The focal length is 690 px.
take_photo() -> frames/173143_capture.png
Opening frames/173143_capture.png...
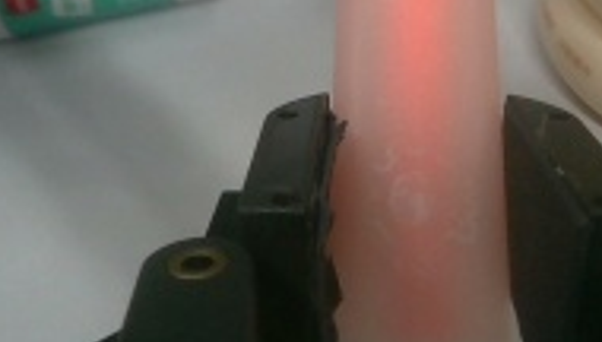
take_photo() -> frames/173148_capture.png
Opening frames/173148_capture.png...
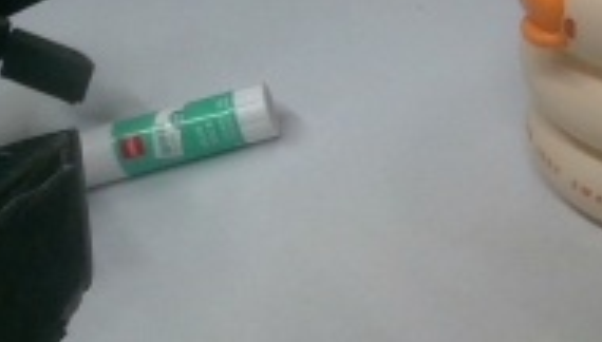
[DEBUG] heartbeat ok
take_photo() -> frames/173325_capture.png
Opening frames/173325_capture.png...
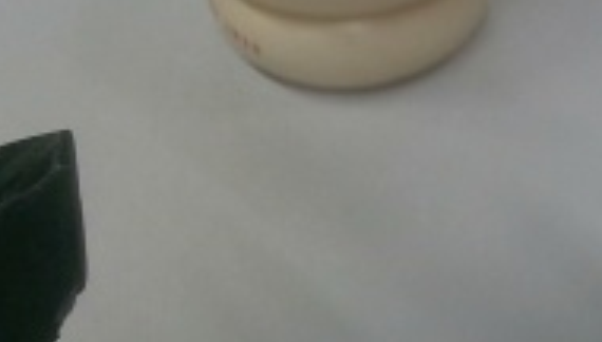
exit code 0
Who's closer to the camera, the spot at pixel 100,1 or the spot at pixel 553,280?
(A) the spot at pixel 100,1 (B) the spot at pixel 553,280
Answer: B
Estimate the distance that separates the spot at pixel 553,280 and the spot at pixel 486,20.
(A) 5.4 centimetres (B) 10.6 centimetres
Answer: B
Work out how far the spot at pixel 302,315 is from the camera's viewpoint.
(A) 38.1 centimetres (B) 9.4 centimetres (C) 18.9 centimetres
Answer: C
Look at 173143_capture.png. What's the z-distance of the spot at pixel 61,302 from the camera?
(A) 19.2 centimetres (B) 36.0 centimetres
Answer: A
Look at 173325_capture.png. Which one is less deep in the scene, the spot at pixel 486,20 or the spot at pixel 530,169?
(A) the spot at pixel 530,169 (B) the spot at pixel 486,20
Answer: A
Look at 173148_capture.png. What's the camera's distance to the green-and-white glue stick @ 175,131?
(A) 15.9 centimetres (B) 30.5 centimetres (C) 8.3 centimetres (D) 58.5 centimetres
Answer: B
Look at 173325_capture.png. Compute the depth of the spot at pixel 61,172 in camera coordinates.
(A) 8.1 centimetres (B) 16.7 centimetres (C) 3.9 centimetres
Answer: A
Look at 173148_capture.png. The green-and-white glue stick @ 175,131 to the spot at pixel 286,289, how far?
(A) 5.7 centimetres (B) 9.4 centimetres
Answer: B
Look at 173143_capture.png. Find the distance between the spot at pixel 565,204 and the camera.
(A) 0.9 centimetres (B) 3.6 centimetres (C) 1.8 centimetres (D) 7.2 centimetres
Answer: D
